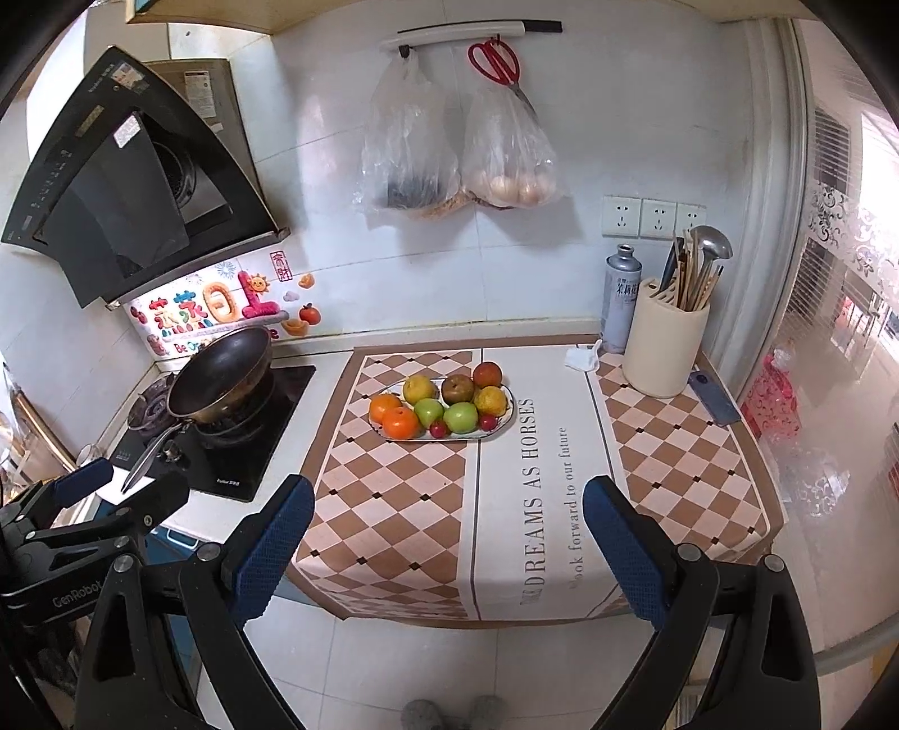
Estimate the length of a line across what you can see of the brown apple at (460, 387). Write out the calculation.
Real size ≈ 6.2 cm
Endpoints: (441, 392), (474, 385)
Size in pixels = √((474 − 441)² + (392 − 385)²) = 34 px
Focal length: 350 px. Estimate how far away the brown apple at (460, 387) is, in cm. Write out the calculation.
Depth = focal length × real size / size in pixels = 350 × 6.2 / 34 = 63.8 cm
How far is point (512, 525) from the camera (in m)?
0.486
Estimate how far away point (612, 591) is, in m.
0.442
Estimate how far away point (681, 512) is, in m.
0.434
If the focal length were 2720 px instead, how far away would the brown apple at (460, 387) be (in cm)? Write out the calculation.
Depth = focal length × real size / size in pixels = 2720 × 6.2 / 34 = 496.0 cm
